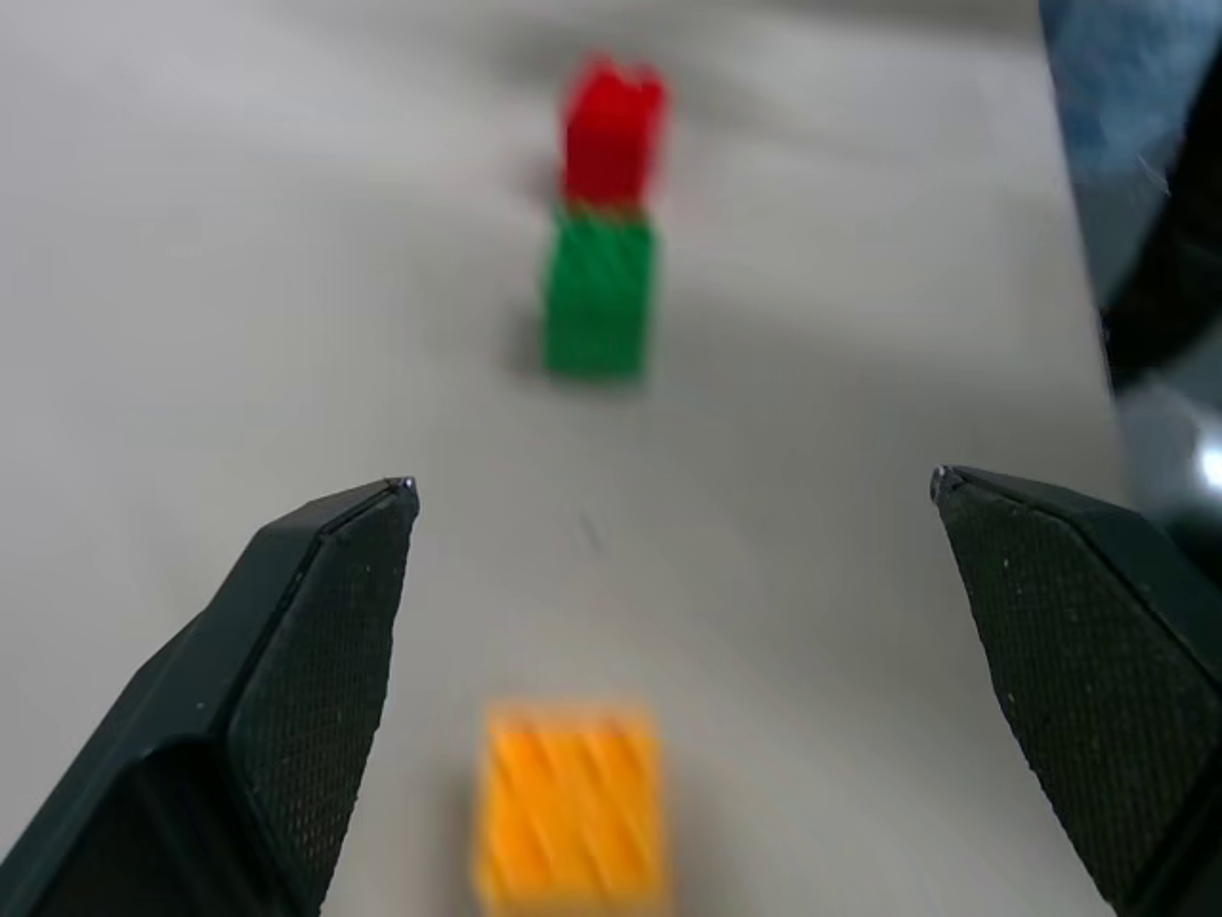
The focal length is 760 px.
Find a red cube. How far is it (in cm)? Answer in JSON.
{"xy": [613, 115], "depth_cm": 23.0}
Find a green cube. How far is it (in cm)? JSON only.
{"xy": [600, 277], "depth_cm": 20.1}
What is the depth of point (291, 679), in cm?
6.5
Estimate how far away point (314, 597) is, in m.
0.07
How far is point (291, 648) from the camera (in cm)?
6.5
